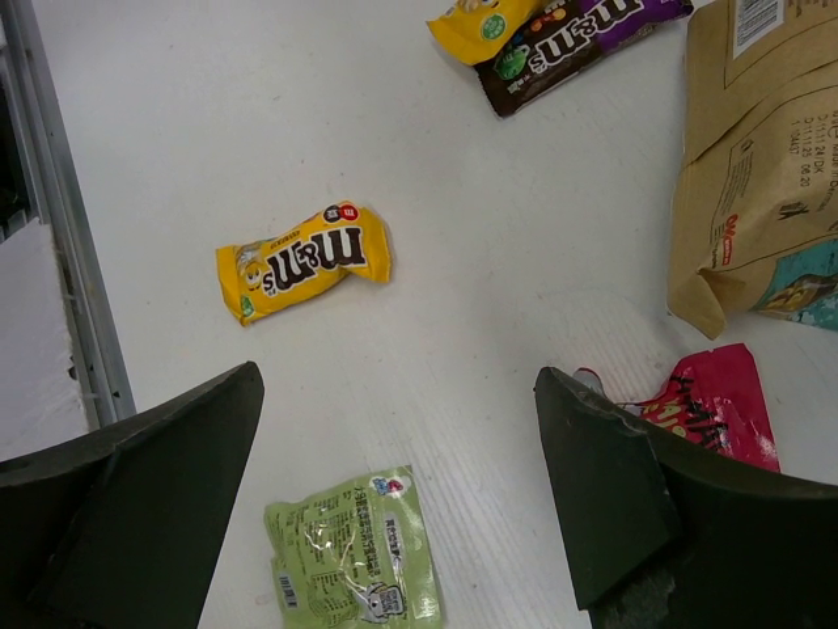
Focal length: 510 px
**Question:** Please say if the tan chip bag at pixel (x=754, y=212) is on the left or right of the tool. Answer in JSON.
**Answer:** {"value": "right"}

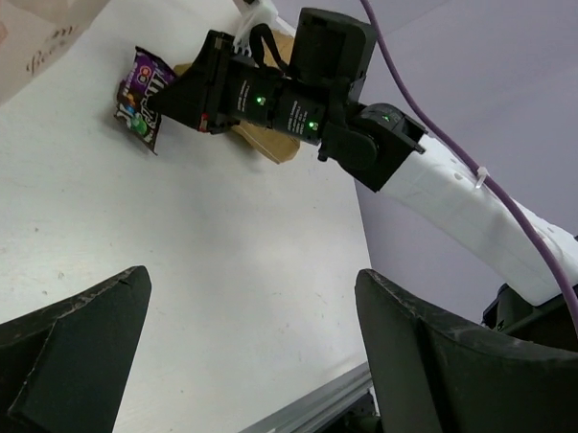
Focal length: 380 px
**Question:** Please say if the packet at pixel (x=150, y=74) is on the left or right of the tool. Answer in JSON.
**Answer:** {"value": "left"}

